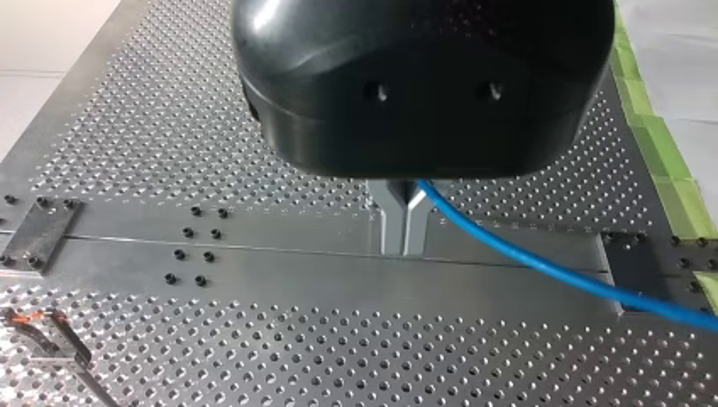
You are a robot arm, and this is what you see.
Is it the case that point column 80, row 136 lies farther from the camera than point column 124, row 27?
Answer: No.
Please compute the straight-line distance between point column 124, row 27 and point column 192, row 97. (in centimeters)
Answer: Approximately 23 centimetres.
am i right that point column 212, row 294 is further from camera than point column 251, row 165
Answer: No.
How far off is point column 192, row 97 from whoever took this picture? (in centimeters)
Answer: Approximately 71 centimetres.
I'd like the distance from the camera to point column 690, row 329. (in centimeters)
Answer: Approximately 50 centimetres.
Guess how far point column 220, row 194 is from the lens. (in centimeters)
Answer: Approximately 60 centimetres.
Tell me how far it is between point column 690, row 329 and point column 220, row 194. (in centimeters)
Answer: Approximately 51 centimetres.
